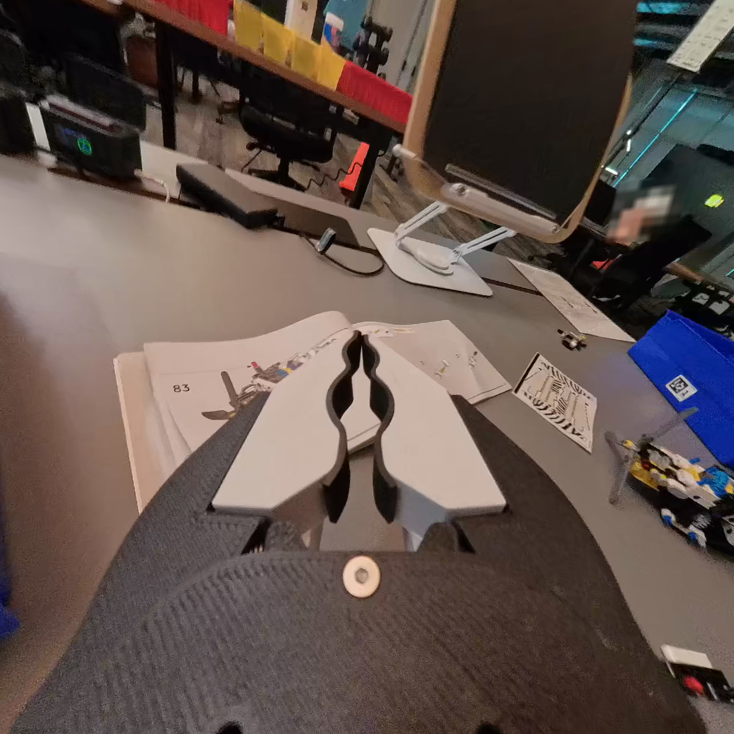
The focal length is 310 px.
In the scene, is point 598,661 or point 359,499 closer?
point 598,661

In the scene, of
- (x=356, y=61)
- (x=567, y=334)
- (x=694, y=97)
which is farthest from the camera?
(x=694, y=97)

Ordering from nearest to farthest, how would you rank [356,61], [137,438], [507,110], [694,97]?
1. [137,438]
2. [507,110]
3. [356,61]
4. [694,97]

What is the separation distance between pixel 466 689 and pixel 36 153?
0.552 metres

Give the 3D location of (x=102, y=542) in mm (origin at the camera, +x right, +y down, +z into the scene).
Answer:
(-128, 85, 149)

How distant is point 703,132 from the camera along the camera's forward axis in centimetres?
484.0

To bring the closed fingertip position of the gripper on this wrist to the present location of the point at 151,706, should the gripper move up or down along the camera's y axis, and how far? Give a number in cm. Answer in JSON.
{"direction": "down", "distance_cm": 5.6}

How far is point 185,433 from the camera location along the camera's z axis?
0.613ft

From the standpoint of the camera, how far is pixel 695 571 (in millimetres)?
287

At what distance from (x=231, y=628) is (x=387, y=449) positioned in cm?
4.5

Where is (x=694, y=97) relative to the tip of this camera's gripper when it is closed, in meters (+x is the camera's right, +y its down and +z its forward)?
(5.251, -4.309, 4.791)

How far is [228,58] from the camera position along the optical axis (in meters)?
1.233

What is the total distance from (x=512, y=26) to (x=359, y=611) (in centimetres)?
52.3

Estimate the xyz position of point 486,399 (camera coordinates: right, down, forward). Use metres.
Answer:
(0.136, 0.037, 0.350)

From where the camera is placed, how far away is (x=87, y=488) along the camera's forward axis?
0.161 meters

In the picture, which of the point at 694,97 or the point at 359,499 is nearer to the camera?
the point at 359,499

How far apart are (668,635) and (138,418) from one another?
1.338 feet

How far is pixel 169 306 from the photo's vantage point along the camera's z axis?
0.869ft

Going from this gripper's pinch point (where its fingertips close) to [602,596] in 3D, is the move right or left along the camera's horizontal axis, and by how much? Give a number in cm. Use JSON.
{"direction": "right", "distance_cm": 3.9}

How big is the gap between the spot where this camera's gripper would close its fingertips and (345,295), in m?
0.245

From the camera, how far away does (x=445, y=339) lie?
1.318 ft

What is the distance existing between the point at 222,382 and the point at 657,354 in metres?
0.754

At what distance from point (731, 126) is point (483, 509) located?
791.1cm

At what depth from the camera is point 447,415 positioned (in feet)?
0.288

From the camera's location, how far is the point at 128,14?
105.4cm

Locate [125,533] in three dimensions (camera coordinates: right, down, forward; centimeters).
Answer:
(-12.2, 8.4, 15.5)
